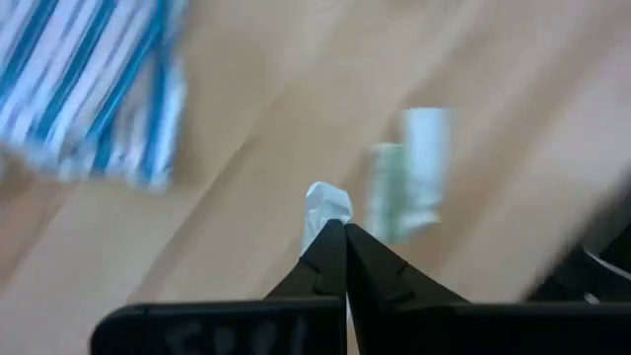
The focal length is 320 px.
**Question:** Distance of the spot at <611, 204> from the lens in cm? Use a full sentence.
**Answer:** The picture puts the spot at <611, 204> at a depth of 18.4 cm.

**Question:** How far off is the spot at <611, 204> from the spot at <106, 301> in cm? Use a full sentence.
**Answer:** The spot at <611, 204> lies at a distance from the spot at <106, 301> of about 27.4 cm.

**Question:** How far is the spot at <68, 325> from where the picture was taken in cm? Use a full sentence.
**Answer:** The spot at <68, 325> is at a depth of 14.6 cm.

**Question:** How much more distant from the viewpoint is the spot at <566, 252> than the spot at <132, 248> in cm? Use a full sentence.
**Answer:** Relative to the spot at <132, 248>, the spot at <566, 252> is further back by 4.7 cm.

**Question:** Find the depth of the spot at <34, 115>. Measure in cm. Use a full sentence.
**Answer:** From the viewpoint of this photo, the spot at <34, 115> is 11.7 cm away.

